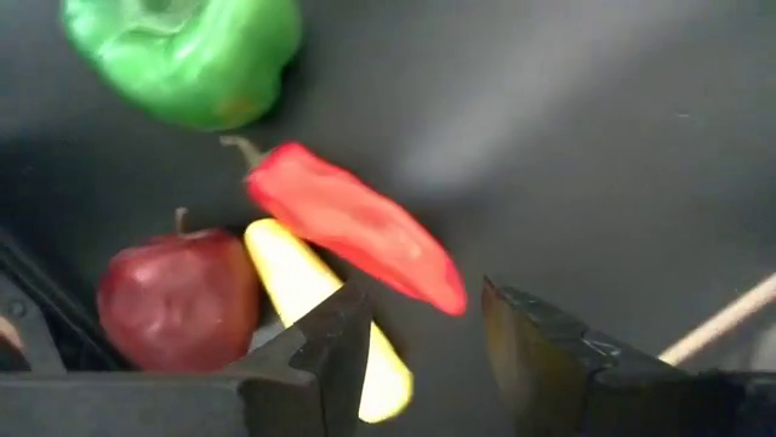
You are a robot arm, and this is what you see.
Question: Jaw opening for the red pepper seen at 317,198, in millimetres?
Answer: It's about 36 millimetres across.

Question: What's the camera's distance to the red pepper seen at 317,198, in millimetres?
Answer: I'd say 187 millimetres.

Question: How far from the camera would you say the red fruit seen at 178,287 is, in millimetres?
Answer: That's 165 millimetres.

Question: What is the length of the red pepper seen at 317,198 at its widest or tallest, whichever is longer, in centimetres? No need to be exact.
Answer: It's about 13 centimetres long.

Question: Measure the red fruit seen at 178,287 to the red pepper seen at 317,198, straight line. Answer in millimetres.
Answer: They're about 70 millimetres apart.

